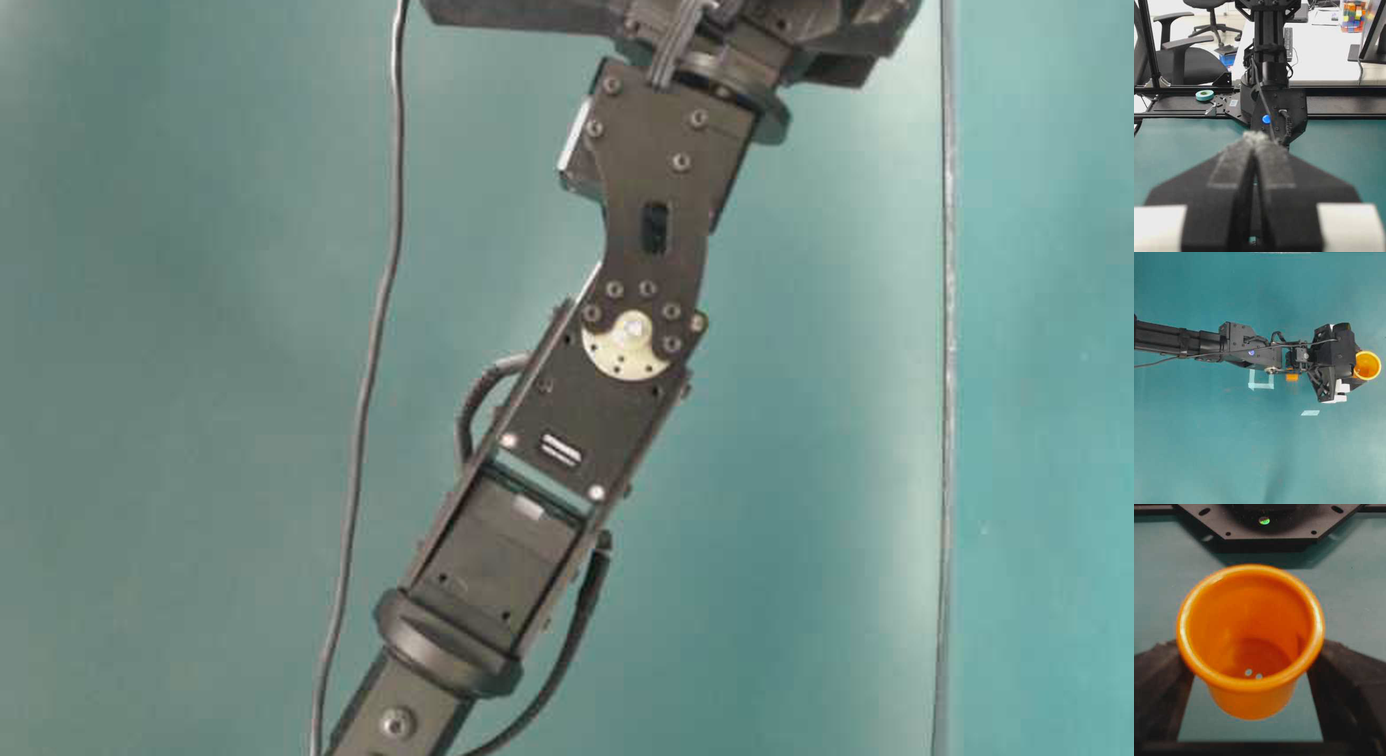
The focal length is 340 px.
(1) What's the range from the camera to the cup at pixel (x=1251, y=635) (millimetres)? Roughly is fine. Say it as you would aloud.
Solution: one hundred sixty-one millimetres
(2) Is the spot at (x=1319, y=645) farther from the camera than the spot at (x=1137, y=558)? Return a boolean.
Solution: false
(3) Say how far the cup at pixel (x=1251, y=635) is from the spot at (x=1253, y=609). In millimetres, please. Roughly is fine. Say it as you would aloud.
Solution: fifteen millimetres
(4) From where the camera sits, does the spot at (x=1227, y=645) lie nearer than the spot at (x=1164, y=580)? Return a boolean.
Solution: true
(5) What's farther from the viewpoint: the spot at (x=1253, y=609) or the spot at (x=1337, y=732)?
Solution: the spot at (x=1253, y=609)
(6) What distance separates the spot at (x=1219, y=609) from the camera (millimetres)? Roughly is fine. Say it as you would aloud.
Solution: one hundred forty-five millimetres
(7) The spot at (x=1337, y=732) to the spot at (x=1319, y=645), how far (millimetres)? Roughly is fine. Say it as you would aloud.
Solution: thirty millimetres
